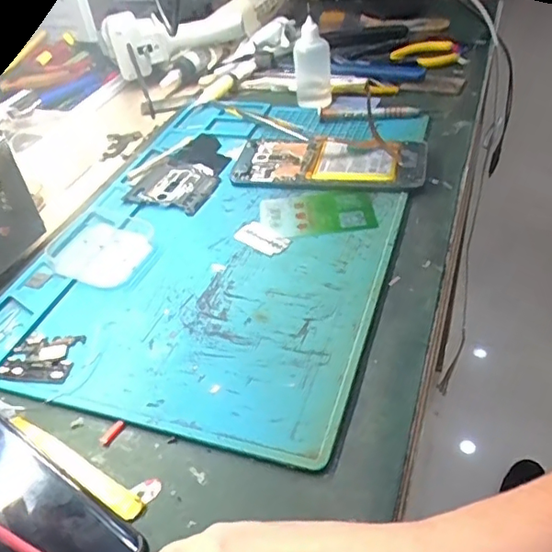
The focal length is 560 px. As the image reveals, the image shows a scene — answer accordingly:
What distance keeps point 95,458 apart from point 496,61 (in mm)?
735

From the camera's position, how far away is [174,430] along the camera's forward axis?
0.29m

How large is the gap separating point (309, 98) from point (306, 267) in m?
0.27

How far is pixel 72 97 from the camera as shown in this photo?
64.0 centimetres

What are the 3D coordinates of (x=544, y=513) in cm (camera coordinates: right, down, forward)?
(7.1, 6.3, 14.8)

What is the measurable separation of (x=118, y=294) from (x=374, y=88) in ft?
1.23

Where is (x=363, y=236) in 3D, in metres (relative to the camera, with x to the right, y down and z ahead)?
(0.062, -0.028, 0.400)

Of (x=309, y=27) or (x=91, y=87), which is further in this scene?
(x=91, y=87)

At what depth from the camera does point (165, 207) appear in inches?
17.85

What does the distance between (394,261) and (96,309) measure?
202mm

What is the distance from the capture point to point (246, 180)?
0.47 metres

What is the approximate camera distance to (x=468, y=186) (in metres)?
0.85

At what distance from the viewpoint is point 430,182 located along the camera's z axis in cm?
44.3

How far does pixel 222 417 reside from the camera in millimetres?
297

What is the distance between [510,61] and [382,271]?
520mm

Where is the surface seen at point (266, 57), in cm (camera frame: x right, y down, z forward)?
(-1.0, -24.9, 63.7)

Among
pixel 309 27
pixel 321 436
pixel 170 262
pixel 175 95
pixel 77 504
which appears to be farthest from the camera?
pixel 175 95

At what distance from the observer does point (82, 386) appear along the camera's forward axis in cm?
32.2

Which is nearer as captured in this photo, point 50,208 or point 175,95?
point 50,208

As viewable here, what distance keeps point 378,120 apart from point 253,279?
24.3cm

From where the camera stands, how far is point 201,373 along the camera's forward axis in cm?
32.2

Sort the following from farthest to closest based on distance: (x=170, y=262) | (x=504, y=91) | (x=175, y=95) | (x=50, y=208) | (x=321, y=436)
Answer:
1. (x=504, y=91)
2. (x=175, y=95)
3. (x=50, y=208)
4. (x=170, y=262)
5. (x=321, y=436)

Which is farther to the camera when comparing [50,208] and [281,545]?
[50,208]
